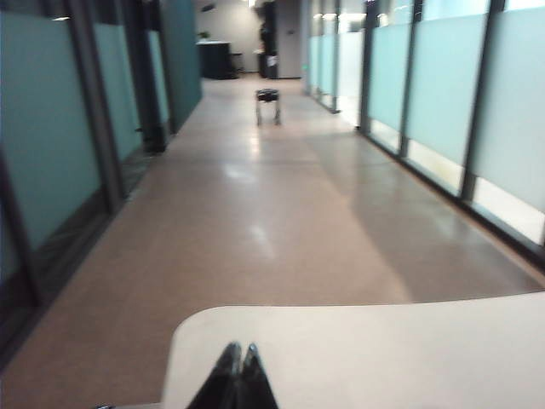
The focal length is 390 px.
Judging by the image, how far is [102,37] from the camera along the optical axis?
8.056 ft

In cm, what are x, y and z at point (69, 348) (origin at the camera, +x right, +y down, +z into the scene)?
(-78.3, 53.4, 144.7)

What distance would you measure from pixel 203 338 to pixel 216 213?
2.193m

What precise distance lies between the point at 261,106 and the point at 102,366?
510.1 centimetres

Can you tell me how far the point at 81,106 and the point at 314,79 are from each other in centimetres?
481.0

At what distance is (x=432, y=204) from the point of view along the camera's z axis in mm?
2614

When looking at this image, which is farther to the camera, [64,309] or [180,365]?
[64,309]

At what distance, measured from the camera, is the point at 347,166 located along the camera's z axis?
3.425 m

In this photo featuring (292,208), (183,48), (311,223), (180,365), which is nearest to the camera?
(180,365)

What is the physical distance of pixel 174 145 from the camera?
13.849 feet

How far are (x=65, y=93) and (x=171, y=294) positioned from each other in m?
1.103

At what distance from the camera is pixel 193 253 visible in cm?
207.7

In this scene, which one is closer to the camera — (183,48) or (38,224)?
(38,224)

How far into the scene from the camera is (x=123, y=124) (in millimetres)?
2813

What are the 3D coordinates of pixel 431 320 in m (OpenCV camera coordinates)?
(0.163, 0.124, 0.417)

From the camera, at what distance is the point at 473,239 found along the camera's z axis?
7.117 feet

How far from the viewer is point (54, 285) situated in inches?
68.90

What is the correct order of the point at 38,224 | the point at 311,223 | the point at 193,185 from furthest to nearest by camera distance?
the point at 193,185 > the point at 311,223 > the point at 38,224

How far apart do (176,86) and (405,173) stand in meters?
2.784

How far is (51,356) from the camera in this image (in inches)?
55.53

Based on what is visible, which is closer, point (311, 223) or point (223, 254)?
point (223, 254)

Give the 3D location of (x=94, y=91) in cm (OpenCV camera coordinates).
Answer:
(-104.7, -64.4, 219.3)

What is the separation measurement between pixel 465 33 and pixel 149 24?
101.29 inches
